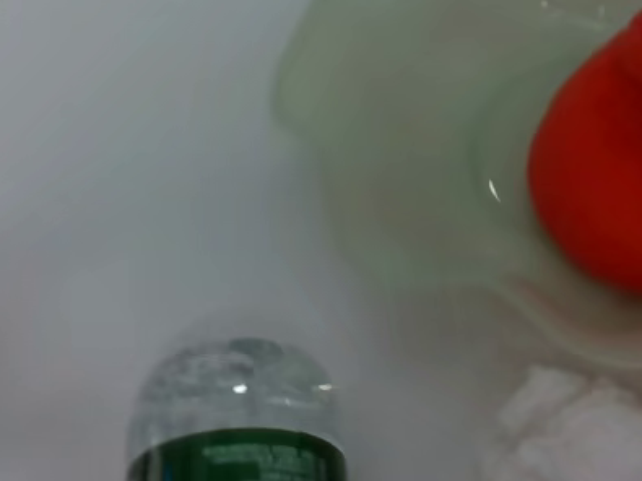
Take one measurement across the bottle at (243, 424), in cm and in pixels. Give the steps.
Physical size ≈ 5.5 cm
Opposite edges: (132, 424), (335, 424)
Size in pixels = 335 − 132 = 203 px
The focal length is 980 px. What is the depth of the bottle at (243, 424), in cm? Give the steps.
Distance = focal length × physical size / size in pixels = 980 × 5.5 / 203 = 26.6 cm
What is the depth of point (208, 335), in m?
0.332
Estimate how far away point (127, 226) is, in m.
0.370
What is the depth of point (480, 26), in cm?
38.4
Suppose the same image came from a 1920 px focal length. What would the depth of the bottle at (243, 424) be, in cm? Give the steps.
Distance = focal length × physical size / size in pixels = 1920 × 5.5 / 203 = 52.0 cm
